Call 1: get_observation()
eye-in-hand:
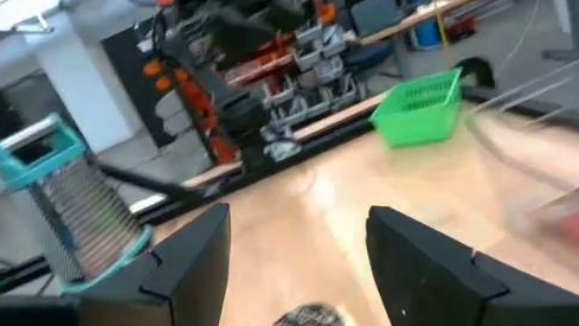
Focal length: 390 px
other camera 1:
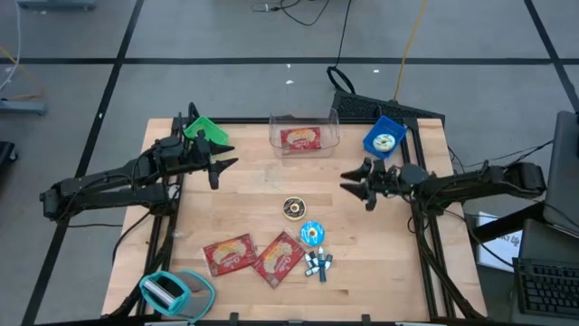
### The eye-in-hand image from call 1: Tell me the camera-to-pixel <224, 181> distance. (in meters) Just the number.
0.72

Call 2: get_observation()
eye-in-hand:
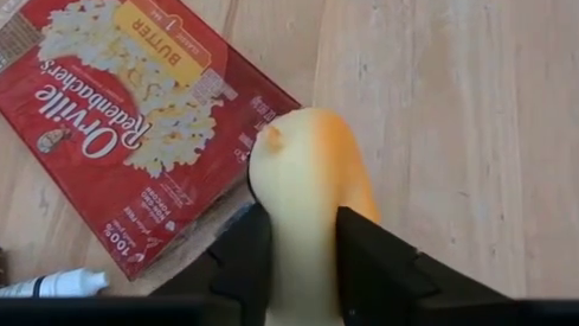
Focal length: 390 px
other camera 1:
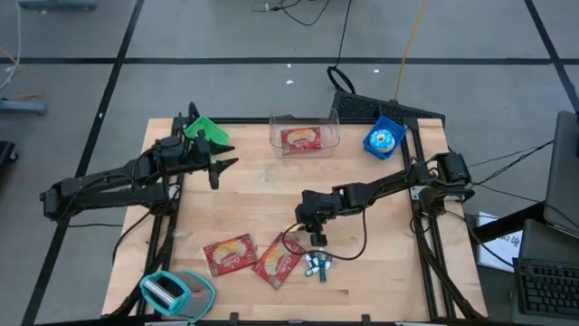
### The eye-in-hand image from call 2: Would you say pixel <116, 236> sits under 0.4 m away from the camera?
yes

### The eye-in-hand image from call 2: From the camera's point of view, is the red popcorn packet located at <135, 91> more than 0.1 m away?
yes

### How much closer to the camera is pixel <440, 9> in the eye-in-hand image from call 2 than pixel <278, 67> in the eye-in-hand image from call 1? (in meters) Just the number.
1.98

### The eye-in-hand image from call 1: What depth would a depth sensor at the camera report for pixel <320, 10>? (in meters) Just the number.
2.13

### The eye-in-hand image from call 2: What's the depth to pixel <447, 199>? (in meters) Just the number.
0.17

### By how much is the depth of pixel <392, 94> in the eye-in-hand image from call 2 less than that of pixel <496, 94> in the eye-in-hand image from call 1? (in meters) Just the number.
0.41

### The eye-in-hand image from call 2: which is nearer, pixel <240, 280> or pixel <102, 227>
pixel <240, 280>

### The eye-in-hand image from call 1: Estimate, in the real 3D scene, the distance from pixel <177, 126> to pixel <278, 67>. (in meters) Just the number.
0.94

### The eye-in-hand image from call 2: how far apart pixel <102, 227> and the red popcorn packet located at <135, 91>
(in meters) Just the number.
0.06

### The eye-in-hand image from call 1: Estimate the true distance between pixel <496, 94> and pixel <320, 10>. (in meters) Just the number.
1.72

